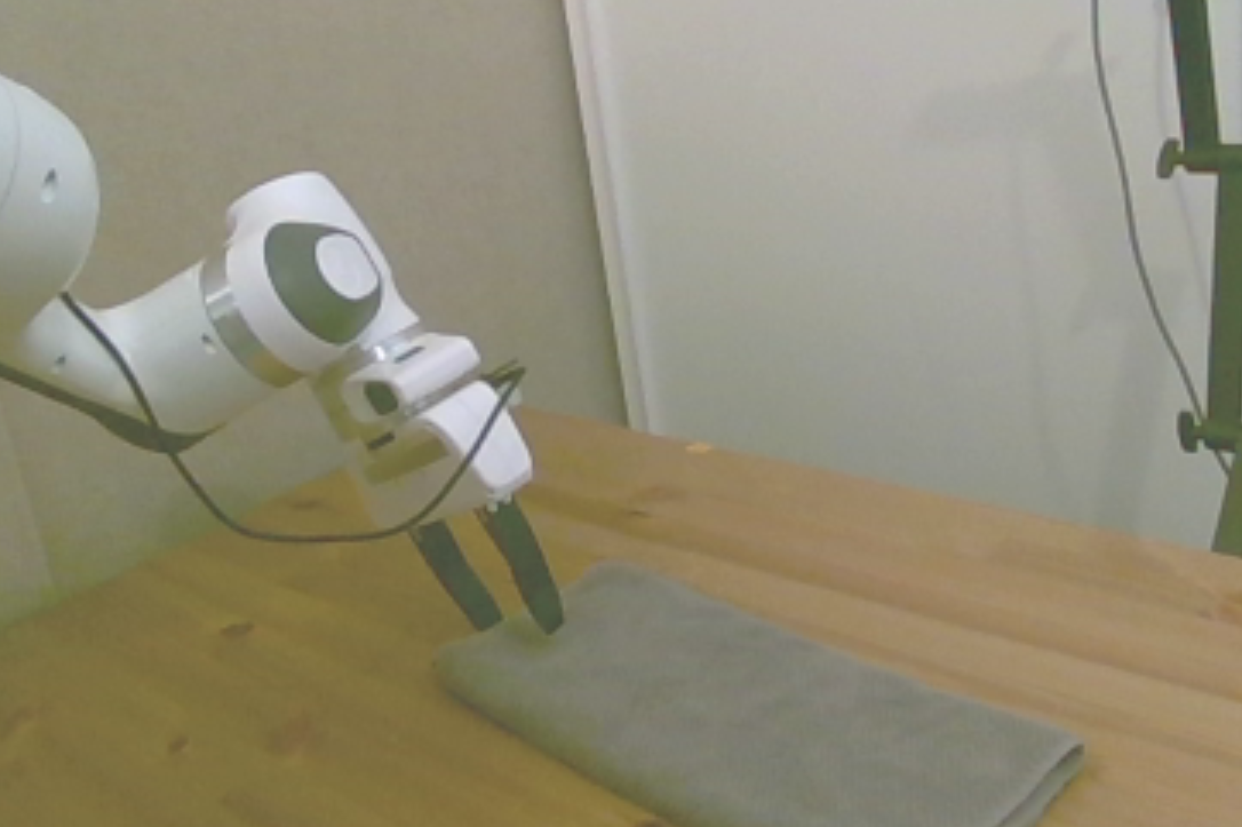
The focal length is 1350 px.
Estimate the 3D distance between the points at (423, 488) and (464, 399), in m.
0.10
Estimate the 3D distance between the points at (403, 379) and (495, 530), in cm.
12.0
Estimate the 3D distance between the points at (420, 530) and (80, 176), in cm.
41.9
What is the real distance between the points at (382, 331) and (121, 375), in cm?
16.5
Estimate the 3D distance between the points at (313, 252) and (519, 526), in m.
0.23
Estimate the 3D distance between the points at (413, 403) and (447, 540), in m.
0.16
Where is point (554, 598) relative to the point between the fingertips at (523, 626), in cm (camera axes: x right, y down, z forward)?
2.5, -2.8, -3.6
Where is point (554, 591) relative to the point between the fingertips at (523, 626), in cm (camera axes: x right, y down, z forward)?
2.5, -3.3, -3.5
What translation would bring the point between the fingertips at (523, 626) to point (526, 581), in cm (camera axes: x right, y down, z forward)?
0.8, -4.3, -4.8
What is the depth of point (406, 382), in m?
0.85
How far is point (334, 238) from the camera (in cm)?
84.4
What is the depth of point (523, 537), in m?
0.90
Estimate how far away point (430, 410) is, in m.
0.85
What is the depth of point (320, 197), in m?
0.90
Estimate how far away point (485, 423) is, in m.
0.86
